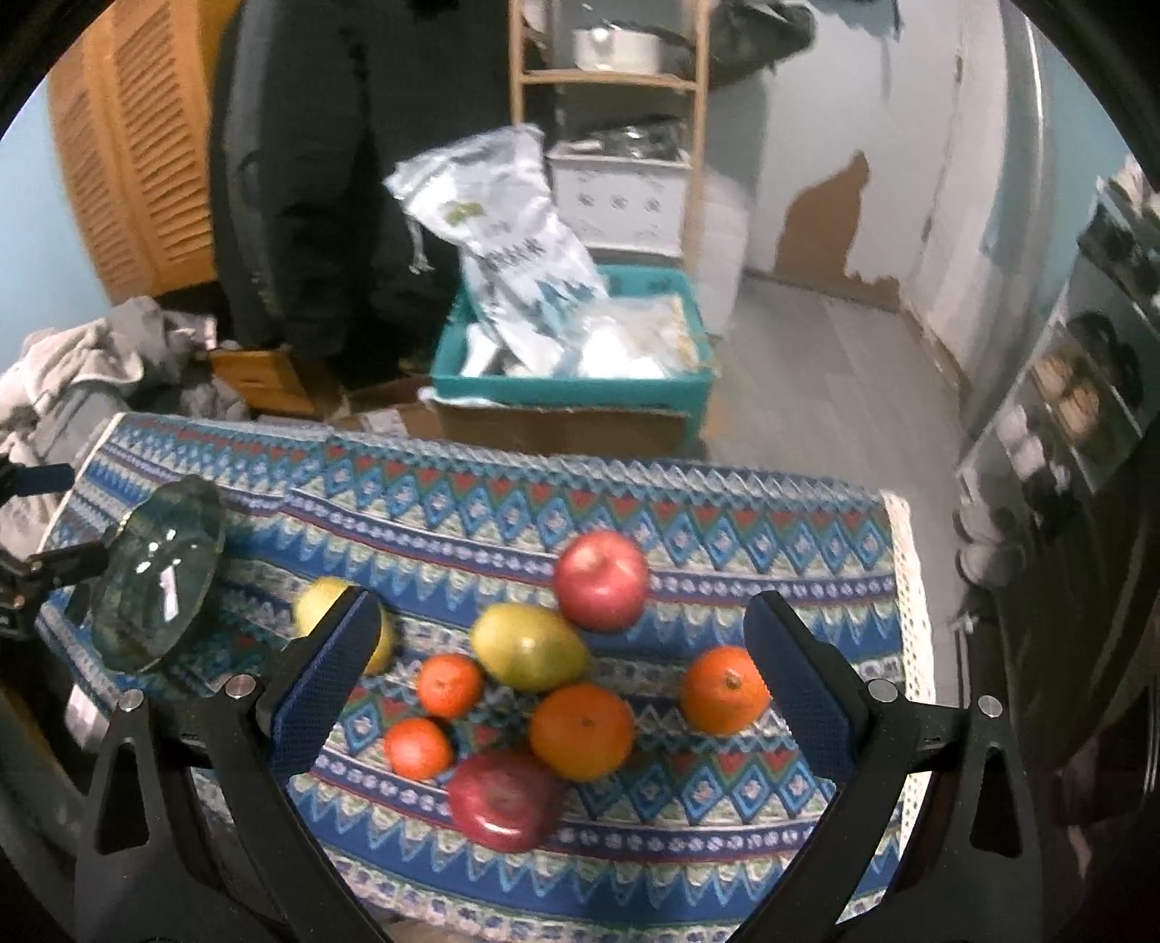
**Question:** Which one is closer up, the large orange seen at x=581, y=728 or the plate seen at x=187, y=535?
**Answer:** The large orange.

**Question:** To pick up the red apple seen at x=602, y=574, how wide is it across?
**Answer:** Roughly 6.6 centimetres.

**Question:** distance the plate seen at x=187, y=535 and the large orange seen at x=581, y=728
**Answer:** Roughly 47.5 centimetres.

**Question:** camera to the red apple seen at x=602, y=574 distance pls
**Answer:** Roughly 29.3 centimetres.

